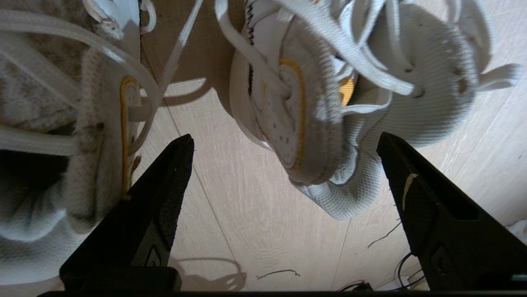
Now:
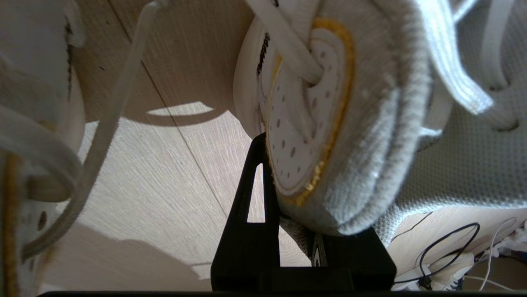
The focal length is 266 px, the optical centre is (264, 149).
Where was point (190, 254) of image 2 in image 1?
[183, 242]
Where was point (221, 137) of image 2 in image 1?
[220, 128]
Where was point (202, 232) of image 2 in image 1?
[196, 220]
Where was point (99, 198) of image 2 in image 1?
hidden
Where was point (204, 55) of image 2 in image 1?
[211, 56]
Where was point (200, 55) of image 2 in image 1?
[208, 56]
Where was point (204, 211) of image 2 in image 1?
[200, 199]
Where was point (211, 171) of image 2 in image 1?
[209, 160]
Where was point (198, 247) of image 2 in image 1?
[191, 236]
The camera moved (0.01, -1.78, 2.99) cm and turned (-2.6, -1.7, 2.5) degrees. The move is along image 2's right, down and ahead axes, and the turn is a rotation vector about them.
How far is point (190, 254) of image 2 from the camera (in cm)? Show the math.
Match in image 1: (183, 242)
Lens distortion: small
With the camera's turn undone = (183, 242) rotated by (2.6, 1.7, -2.5) degrees = (196, 231)
Parallax in y = 231 - 254 = -23 px
Pixels from centre = 231 - 149 = 82 px
Depth = (focal length * move down - pixels from centre * move ahead) / parallax = (266 * (-1.78) - 82 * 2.99) / (-23) = (-473.48 - 245.18) / (-23) = -718.66 / (-23) = 31.2 cm
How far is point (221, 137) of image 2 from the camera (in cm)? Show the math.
Match in image 1: (220, 128)
Lens distortion: small
With the camera's turn undone = (220, 128) rotated by (2.6, 1.7, -2.5) degrees = (227, 118)
Parallax in y = 118 - 137 = -19 px
Pixels from centre = 118 - 149 = -31 px
Depth = (focal length * move down - pixels from centre * move ahead) / parallax = (266 * (-1.78) - (-31) * 2.99) / (-19) = (-473.48 - (-92.69)) / (-19) = -380.79 / (-19) = 20.0 cm
